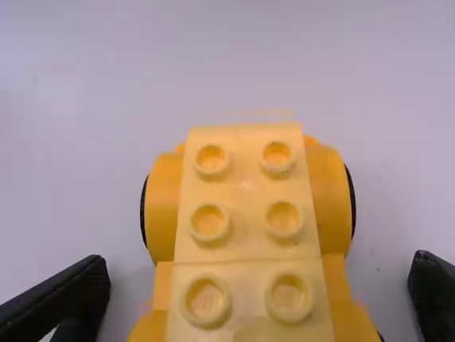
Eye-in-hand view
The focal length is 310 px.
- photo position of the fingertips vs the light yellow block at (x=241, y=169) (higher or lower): lower
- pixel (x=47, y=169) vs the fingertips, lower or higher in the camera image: higher
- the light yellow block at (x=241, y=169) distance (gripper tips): 0.036 m
